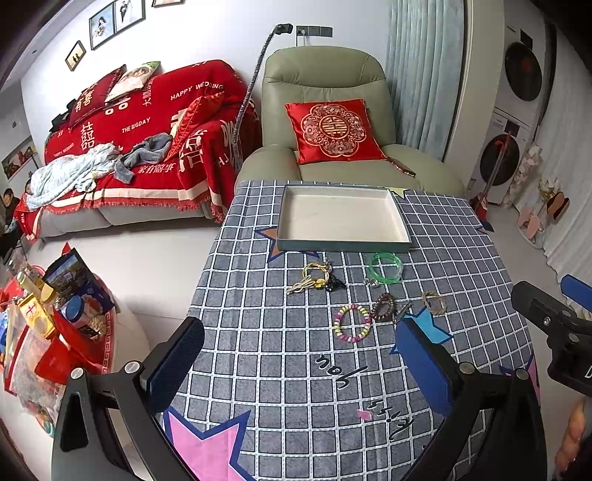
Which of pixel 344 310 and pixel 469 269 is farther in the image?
pixel 469 269

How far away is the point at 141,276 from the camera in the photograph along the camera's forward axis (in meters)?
1.096

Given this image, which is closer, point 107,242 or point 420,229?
point 420,229

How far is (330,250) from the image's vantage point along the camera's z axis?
47.8 centimetres

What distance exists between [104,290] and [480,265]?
3.882 ft

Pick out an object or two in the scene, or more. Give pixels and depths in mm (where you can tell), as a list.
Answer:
- green bangle (386, 266)
- pastel bead bracelet (352, 322)
- brown bead bracelet (383, 306)
- red cushion (333, 130): 942 mm
- shallow empty tray (344, 244): 460 mm
- red-covered sofa (127, 145): 1247 mm

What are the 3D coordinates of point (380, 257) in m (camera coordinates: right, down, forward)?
(0.175, 0.009, 0.468)

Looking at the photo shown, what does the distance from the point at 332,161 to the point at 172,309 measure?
1.028m

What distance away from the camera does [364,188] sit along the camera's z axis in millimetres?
591

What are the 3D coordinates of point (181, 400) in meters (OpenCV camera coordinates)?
(-0.191, 0.240, 0.279)

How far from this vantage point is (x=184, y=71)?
1.046 metres

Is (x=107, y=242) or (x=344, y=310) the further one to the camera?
(x=107, y=242)

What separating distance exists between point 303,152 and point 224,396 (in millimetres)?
965

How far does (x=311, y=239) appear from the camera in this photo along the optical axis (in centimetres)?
45.5

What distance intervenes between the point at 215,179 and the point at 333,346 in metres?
0.892

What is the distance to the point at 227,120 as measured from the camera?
3.391 feet

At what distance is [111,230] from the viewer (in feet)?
4.426

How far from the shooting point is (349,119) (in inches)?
37.55
